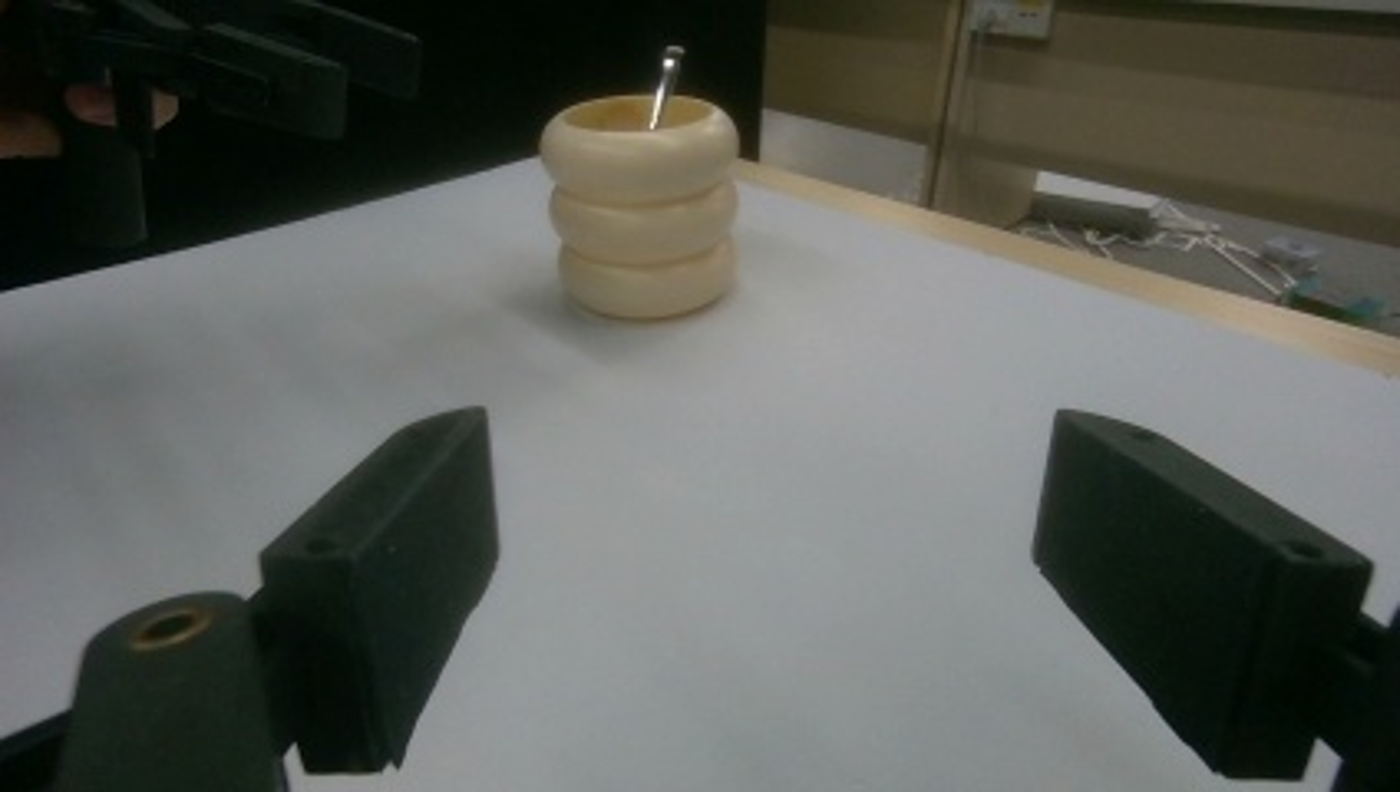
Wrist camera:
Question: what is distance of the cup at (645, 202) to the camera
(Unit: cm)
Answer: approximately 35.2 cm

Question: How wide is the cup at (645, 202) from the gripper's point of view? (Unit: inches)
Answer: approximately 3.8 in

